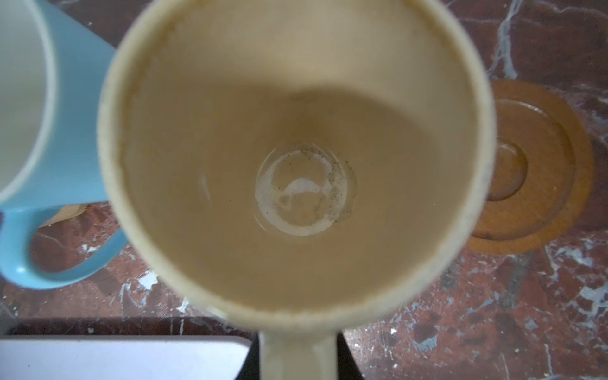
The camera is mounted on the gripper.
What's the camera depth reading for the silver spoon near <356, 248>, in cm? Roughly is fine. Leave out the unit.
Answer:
not visible
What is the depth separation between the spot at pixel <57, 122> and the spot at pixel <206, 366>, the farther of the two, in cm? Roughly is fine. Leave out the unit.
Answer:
11
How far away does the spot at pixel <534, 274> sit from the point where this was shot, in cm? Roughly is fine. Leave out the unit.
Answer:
15
